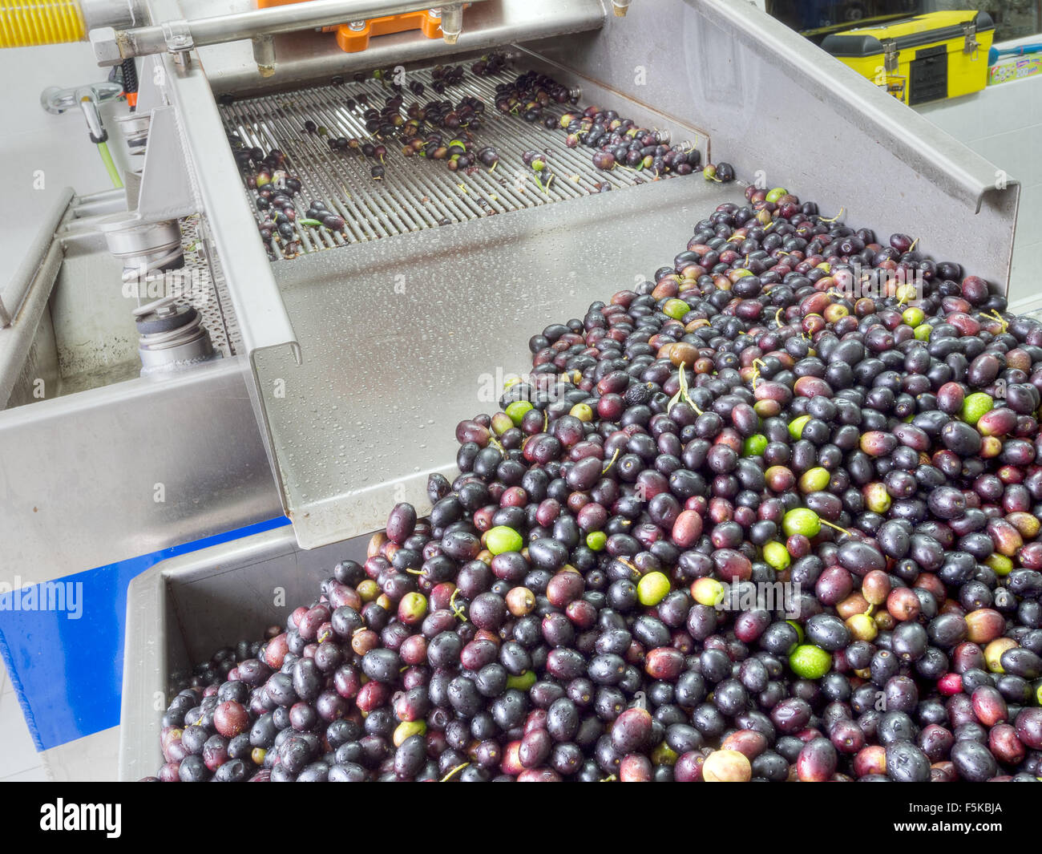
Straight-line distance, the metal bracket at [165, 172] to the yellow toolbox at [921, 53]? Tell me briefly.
roughly 150 cm
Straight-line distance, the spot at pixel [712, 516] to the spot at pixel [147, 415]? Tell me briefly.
roughly 61 cm
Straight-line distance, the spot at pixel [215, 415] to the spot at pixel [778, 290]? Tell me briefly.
roughly 66 cm
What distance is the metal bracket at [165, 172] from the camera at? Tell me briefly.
128 cm.
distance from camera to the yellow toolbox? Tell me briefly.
It's about 208 cm away.
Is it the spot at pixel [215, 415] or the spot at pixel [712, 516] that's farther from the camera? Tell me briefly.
The farther one is the spot at pixel [215, 415].
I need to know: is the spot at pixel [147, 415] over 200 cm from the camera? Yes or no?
no
